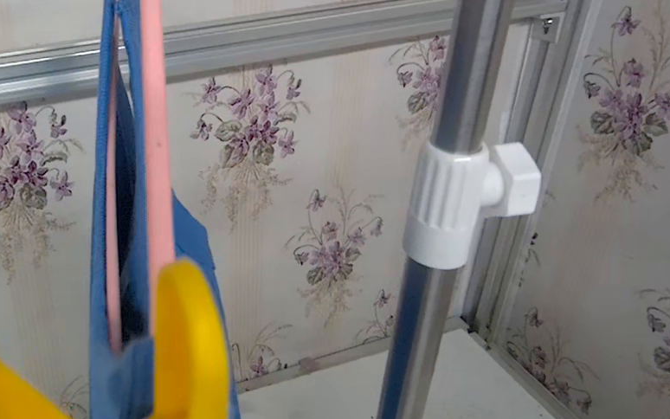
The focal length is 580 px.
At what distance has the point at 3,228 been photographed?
18.62 inches

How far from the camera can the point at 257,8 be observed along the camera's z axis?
1.693 feet

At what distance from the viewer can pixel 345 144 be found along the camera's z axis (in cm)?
64.3

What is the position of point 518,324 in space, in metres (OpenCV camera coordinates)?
(0.215, 0.133, 0.848)

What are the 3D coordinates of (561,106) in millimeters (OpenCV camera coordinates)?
(228, -107, 714)

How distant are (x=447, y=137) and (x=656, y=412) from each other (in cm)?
57.5

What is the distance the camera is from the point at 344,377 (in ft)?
2.359

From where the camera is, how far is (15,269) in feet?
1.628

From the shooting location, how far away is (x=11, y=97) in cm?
38.3

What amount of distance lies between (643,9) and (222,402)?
65.6 cm

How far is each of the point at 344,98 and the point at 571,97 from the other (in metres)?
0.250

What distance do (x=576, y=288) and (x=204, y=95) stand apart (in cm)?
47.8

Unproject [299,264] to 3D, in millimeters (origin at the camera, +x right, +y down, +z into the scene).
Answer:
(-46, 58, 690)

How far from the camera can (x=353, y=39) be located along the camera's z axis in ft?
1.731

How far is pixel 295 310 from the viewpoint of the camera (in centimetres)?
71.8

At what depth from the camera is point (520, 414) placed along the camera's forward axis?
0.721 m

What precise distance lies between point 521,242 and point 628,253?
0.395 feet
